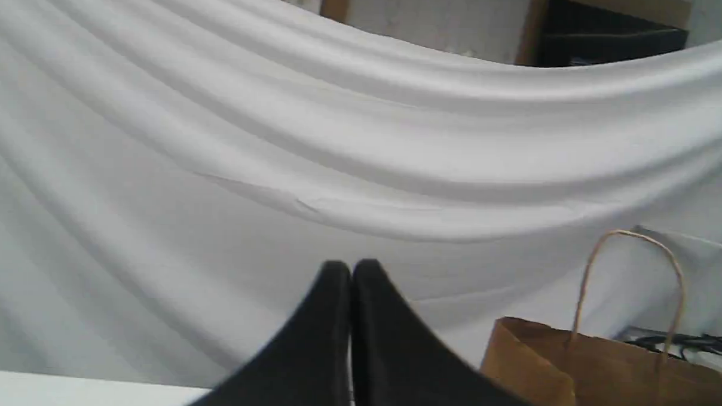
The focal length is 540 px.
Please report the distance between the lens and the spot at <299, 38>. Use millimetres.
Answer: Approximately 1132 millimetres
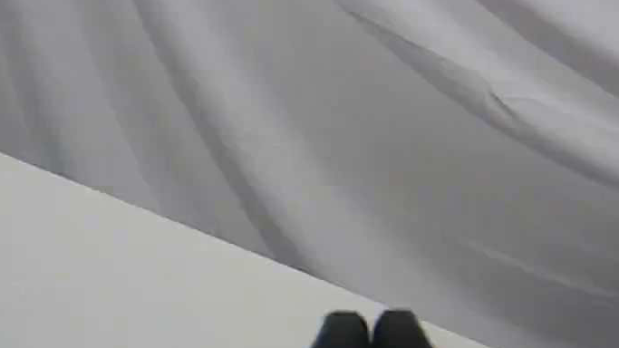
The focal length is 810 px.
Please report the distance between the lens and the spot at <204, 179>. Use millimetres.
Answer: Approximately 1355 millimetres
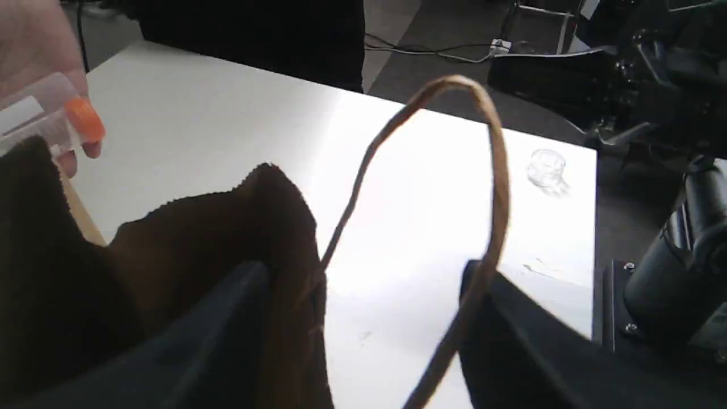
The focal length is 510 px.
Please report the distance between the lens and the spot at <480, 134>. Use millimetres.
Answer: Approximately 666 millimetres
